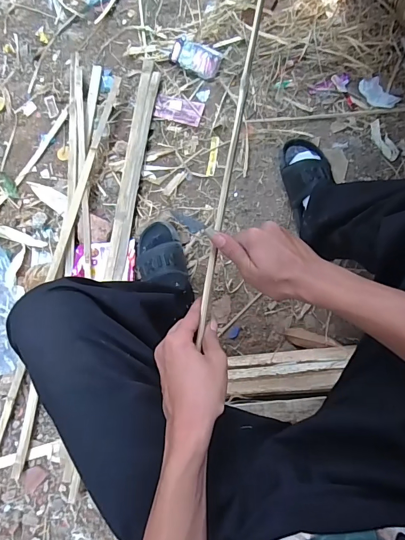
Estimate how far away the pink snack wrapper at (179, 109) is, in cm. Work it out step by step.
Endpoints: (154, 105), (202, 116)
True size ≈ 11.6 cm
Size in pixels = √((202 - 154)² + (116 - 105)²) = 49 px
Focal length ≈ 380 px
Depth = focal length × true size / size in pixels = 380 × 11.6 / 49 = 90.0 cm
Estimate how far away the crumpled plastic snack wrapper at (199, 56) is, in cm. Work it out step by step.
Endpoints: (173, 46), (219, 69)
True size ≈ 12.1 cm
Size in pixels = √((219 - 173)² + (69 - 46)²) = 51 px
Depth = focal length × true size / size in pixels = 380 × 12.1 / 51 = 90.2 cm
